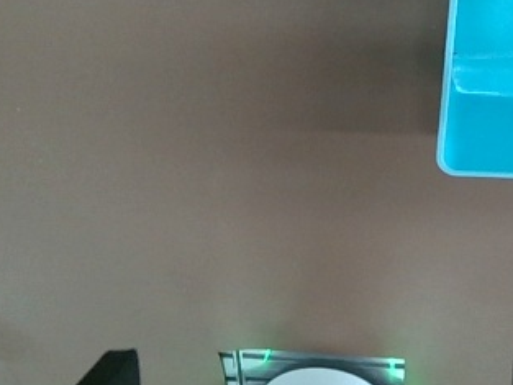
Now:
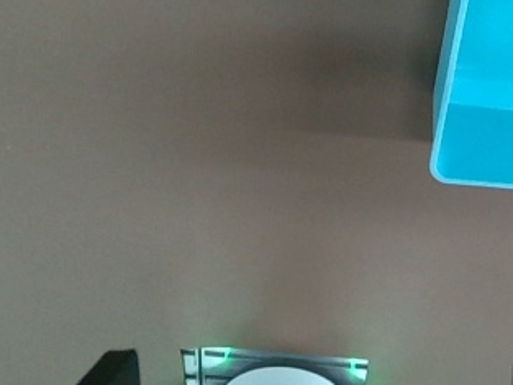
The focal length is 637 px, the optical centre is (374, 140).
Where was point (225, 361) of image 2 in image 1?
[264, 363]
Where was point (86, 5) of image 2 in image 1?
[98, 18]
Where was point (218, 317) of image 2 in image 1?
[252, 319]
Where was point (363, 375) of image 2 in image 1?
[401, 376]
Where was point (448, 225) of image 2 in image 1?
[473, 219]
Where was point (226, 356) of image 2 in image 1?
[266, 358]
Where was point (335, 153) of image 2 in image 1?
[351, 151]
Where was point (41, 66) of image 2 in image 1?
[63, 80]
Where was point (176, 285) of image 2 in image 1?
[208, 289]
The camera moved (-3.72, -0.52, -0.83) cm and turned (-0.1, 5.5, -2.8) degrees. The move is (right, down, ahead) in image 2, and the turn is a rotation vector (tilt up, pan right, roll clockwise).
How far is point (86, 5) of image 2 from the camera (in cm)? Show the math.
Match in image 1: (98, 18)
Lens distortion: small
Corrected for the turn = (98, 18) rotated by (0.1, -5.5, 2.8) degrees = (29, -5)
Parallax in x = 29 - 86 = -57 px
Pixels from centre = 29 - 374 = -345 px
Depth = (focal length × move right - pixels from centre × move ahead) / parallax = (637 × (-3.72) - (-345) × (-0.83)) / (-57) = (-2369.64 - 286.35) / (-57) = -2655.99 / (-57) = 46.6 cm
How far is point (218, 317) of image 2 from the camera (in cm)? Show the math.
Match in image 1: (252, 319)
Lens distortion: small
Corrected for the turn = (252, 319) rotated by (0.1, -5.5, 2.8) degrees = (178, 314)
Parallax in x = 178 - 218 = -40 px
Pixels from centre = 178 - 374 = -196 px
Depth = (focal length × move right - pixels from centre × move ahead) / parallax = (637 × (-3.72) - (-196) × (-0.83)) / (-40) = (-2369.64 - 162.68) / (-40) = -2532.32 / (-40) = 63.3 cm
